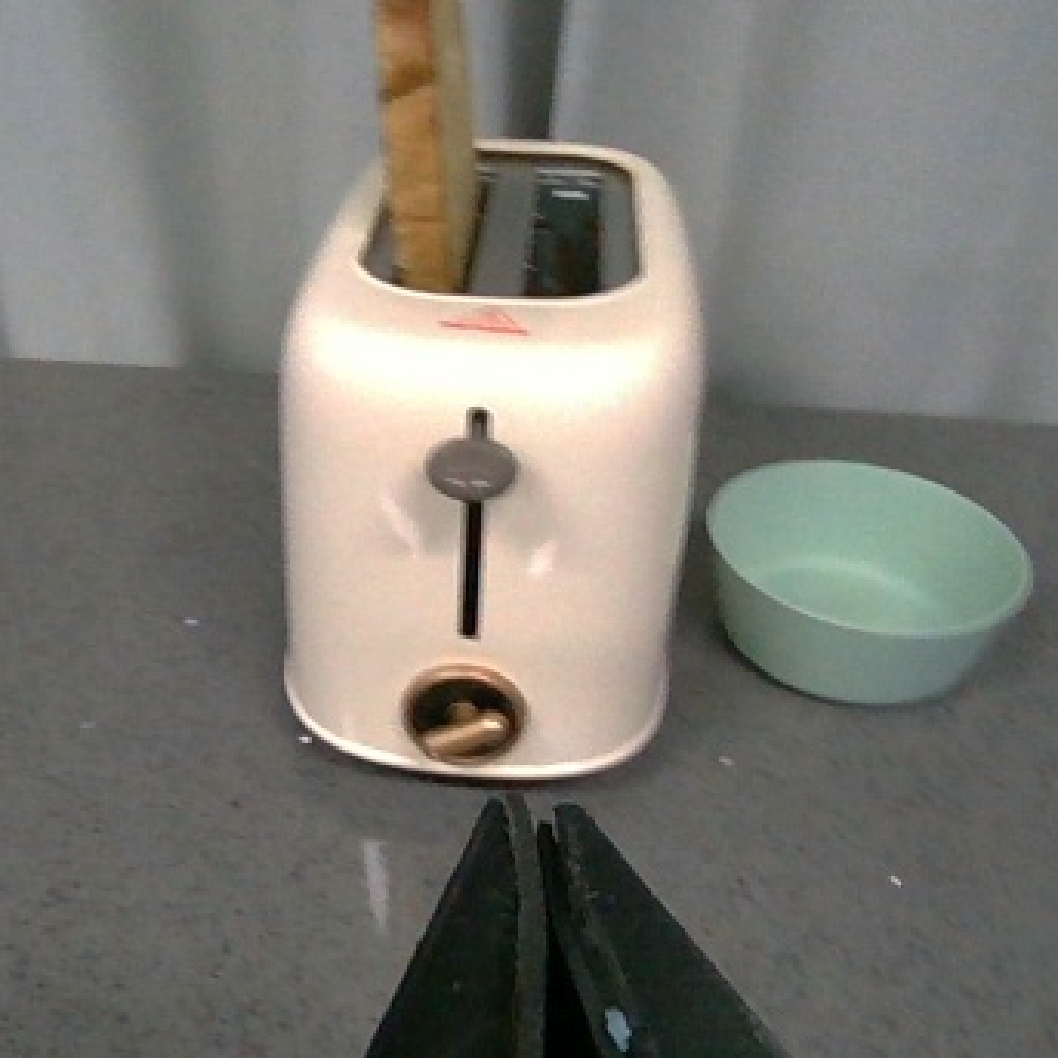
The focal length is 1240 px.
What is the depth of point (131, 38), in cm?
59.1
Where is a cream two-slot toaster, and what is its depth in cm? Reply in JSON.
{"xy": [488, 445], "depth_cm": 31.9}
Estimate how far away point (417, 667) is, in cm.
37.9
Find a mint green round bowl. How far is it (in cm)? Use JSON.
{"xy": [871, 584], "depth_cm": 51.9}
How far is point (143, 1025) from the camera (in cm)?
34.0
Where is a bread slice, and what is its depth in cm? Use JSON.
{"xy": [421, 26], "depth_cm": 35.8}
